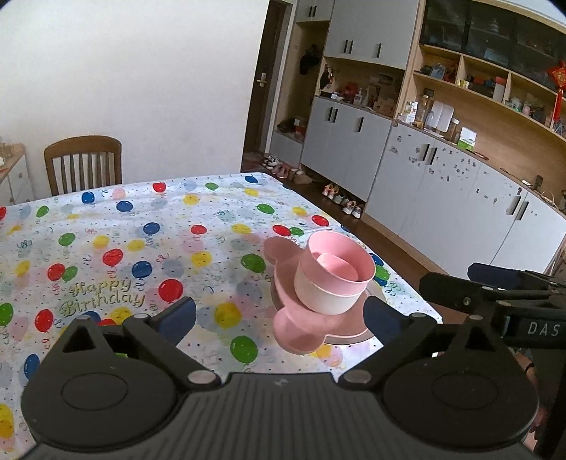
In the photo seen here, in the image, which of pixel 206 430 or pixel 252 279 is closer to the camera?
pixel 206 430

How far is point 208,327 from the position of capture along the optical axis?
367 millimetres

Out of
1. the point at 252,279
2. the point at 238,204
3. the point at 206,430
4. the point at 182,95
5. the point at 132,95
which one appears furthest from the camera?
the point at 182,95

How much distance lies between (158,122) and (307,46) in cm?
260.1

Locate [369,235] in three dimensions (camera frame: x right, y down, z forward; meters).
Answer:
(0.788, -0.009, 2.250)

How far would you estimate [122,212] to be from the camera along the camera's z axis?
56.3 cm

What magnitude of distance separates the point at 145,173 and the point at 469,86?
7.874 ft

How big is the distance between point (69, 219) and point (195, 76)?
1040 mm

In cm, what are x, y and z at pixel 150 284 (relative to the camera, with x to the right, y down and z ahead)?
(-22.0, 8.2, 40.8)

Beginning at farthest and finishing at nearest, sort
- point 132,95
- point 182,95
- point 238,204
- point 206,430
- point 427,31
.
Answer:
point 427,31, point 182,95, point 132,95, point 238,204, point 206,430

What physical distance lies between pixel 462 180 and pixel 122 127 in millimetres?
2199

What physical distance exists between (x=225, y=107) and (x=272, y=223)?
3.425 feet

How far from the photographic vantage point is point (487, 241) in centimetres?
149.4

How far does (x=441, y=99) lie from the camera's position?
1770mm

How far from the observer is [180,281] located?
17.01 inches

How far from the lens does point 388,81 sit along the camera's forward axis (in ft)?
7.035

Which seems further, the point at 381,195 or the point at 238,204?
the point at 381,195

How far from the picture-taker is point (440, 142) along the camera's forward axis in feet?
5.438

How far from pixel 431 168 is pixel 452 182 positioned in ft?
0.689

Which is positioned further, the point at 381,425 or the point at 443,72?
the point at 443,72

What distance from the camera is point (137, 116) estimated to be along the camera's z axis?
3.613 ft

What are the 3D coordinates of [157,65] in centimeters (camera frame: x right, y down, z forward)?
(-60.6, -84.7, 101.0)

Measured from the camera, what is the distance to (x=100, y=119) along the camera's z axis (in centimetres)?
98.9
